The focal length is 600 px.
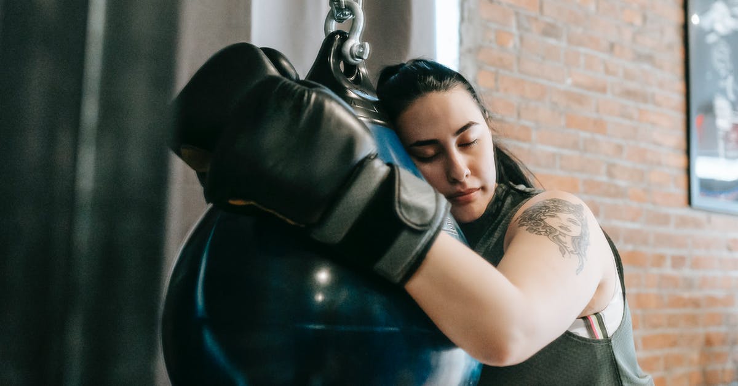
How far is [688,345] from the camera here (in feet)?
7.17

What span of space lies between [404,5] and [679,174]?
54.3 inches

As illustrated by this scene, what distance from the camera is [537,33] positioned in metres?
1.96

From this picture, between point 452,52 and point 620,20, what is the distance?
2.77ft

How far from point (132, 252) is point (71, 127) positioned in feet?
0.88

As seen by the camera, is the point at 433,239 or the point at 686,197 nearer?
the point at 433,239

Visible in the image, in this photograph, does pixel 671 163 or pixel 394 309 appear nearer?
pixel 394 309

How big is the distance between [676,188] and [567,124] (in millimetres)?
619

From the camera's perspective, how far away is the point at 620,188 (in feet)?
6.89

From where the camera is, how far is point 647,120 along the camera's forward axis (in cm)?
222

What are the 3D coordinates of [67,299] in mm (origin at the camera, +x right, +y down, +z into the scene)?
(-572, 202, 1130)

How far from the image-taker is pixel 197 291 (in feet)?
2.06

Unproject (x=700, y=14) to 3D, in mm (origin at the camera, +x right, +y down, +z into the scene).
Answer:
(1330, -715, 2387)

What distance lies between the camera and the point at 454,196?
3.25ft

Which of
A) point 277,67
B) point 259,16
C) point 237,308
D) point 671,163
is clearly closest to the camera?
point 237,308

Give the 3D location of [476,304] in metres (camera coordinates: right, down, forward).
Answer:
(0.11, 0.11, 0.59)

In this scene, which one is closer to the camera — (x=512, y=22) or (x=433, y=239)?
(x=433, y=239)

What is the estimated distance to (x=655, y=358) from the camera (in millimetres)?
2062

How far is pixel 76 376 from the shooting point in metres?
1.11

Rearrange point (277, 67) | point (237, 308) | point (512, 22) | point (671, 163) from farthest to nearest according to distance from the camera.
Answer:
point (671, 163) > point (512, 22) > point (277, 67) > point (237, 308)

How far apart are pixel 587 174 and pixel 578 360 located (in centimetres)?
117

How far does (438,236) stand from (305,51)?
0.94 meters

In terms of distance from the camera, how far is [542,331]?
0.65m
